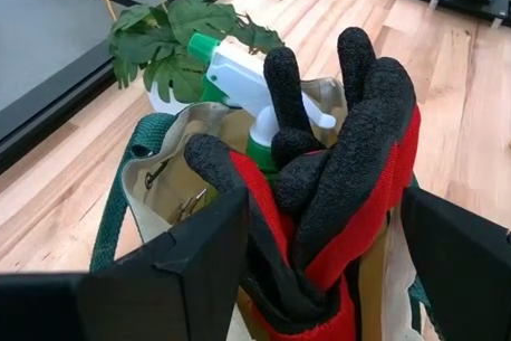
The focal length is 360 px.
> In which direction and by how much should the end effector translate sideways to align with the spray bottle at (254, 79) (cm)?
Left 3.4 centimeters.
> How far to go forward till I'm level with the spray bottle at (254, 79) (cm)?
10.6 centimeters.
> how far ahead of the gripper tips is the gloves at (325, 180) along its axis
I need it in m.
0.046 meters.
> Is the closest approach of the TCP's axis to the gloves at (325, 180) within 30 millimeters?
Yes.
